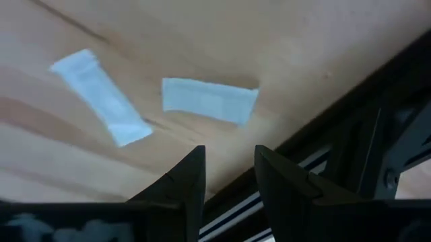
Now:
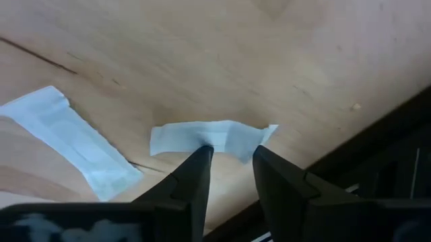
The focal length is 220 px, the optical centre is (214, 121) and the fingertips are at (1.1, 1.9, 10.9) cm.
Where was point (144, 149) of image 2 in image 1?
[158, 105]
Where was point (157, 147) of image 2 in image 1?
[167, 103]
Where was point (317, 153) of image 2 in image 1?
[300, 120]
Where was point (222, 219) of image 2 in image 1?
[223, 183]
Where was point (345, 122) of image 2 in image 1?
[321, 88]
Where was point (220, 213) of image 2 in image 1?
[220, 178]
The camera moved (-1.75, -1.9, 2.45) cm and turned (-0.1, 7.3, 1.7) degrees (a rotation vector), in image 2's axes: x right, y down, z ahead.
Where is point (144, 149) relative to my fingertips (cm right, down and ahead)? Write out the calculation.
Same point in image 1: (158, 105)
Lens distortion: small
Without the rotation = (158, 105) rotated by (0.1, -7.3, -1.7) degrees = (126, 106)
Parallax in y = 106 - 149 = -43 px
Pixels from centre = 106 - 121 = -15 px
Depth = (focal length · move down - pixels from centre · move ahead) / parallax = (220 · (-1.9) - (-15) · 2.45) / (-43) = (-418 - (-36.75)) / (-43) = -381.25 / (-43) = 8.9 cm
Right of the camera = (x - centre x) · depth / focal length = (144 - 214) · 8.9 / 220 = -2.8 cm
Down from the camera = (y - centre y) · depth / focal length = (149 - 121) · 8.9 / 220 = 1.1 cm
Offset = (right, down, depth) - fingertips = (-2.8, 1.1, 8.9) - (1.1, 1.9, 10.9) = (-3.9, -0.8, -2.0) cm
Would the fingertips close on that exact spot? maybe
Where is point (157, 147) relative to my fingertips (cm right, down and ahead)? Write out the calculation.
Same point in image 1: (167, 103)
Lens distortion: small
Without the rotation = (167, 103) rotated by (0.1, -7.3, -1.7) degrees = (136, 104)
Parallax in y = 104 - 147 = -43 px
Pixels from centre = 104 - 121 = -17 px
Depth = (focal length · move down - pixels from centre · move ahead) / parallax = (220 · (-1.9) - (-17) · 2.45) / (-43) = (-418 - (-41.65)) / (-43) = -376.35 / (-43) = 8.8 cm
Right of the camera = (x - centre x) · depth / focal length = (157 - 214) · 8.8 / 220 = -2.3 cm
Down from the camera = (y - centre y) · depth / focal length = (147 - 121) · 8.8 / 220 = 1.0 cm
Offset = (right, down, depth) - fingertips = (-2.3, 1.0, 8.8) - (1.1, 1.9, 10.9) = (-3.4, -0.9, -2.1) cm
Would the fingertips close on that exact spot? maybe
